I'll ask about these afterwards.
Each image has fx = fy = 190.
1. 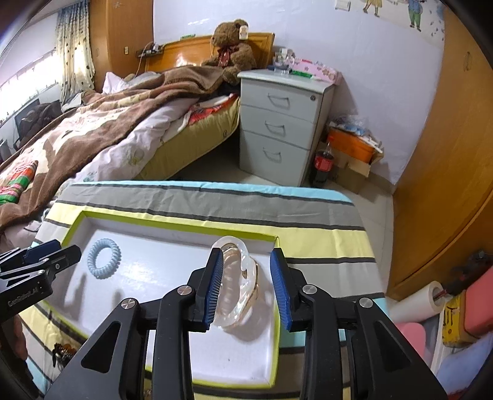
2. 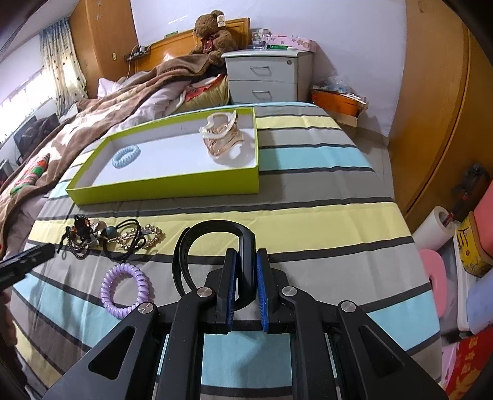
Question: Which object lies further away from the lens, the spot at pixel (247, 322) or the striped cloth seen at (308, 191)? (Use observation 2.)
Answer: the striped cloth seen at (308, 191)

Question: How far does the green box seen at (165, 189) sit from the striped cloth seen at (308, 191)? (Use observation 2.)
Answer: 5.7 inches

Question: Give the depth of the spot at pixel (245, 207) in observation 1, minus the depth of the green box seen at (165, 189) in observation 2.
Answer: 3.0 inches

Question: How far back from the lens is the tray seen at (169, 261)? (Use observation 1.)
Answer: 7.8 inches

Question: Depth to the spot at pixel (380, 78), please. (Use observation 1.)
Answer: 27.3 inches

